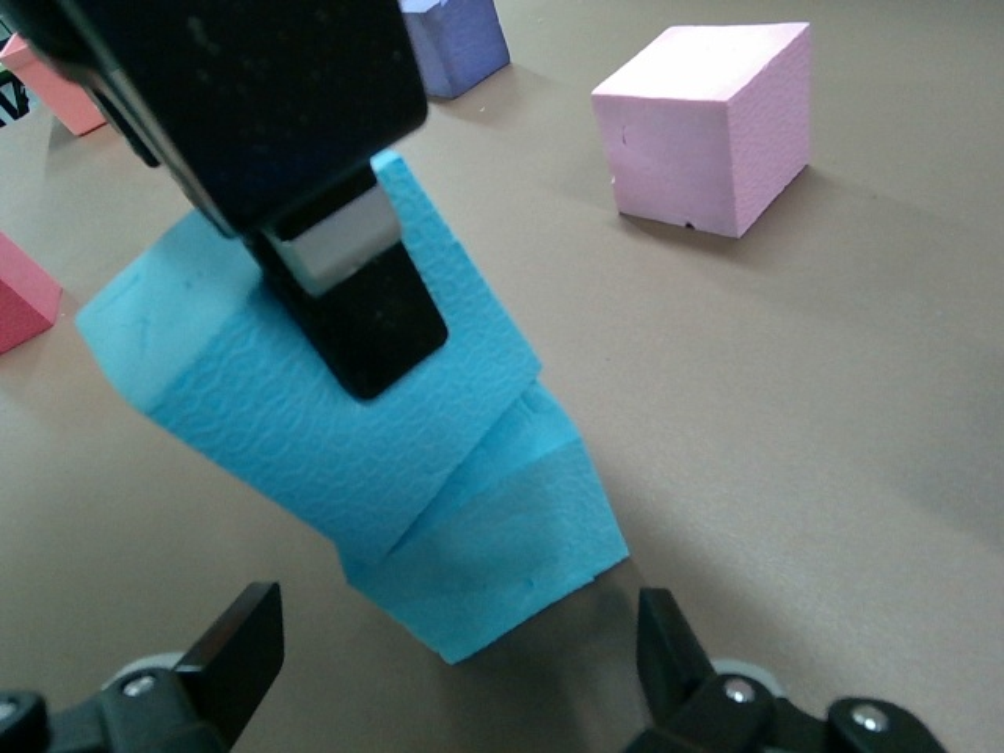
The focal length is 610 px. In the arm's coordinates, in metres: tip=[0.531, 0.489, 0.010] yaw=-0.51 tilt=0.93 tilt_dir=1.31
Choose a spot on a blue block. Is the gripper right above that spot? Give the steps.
Blue block: at (458, 40)
Going straight down, the gripper lands at: (465, 599)
Error right in the picture ~ -0.013 m
Error up in the picture ~ 0.420 m
Picture right, in the arm's axes = (cos(yaw), sin(yaw)) = (cos(-0.51), sin(-0.51)) = (0.873, -0.488)
Picture up, in the arm's axes = (-sin(yaw), cos(yaw)) = (0.488, 0.873)
Move = error right * picture right + error up * picture up = -0.013 * (0.873, -0.488) + 0.420 * (0.488, 0.873) = (0.194, 0.373) m
Target = tip + move = (0.531, 0.489) + (0.194, 0.373) = (0.725, 0.862) m
Distance to move = sqrt(0.194**2 + 0.373**2) = 0.420 m
Lined up (within 0.02 m)? 0.420 >= 0.02, so no
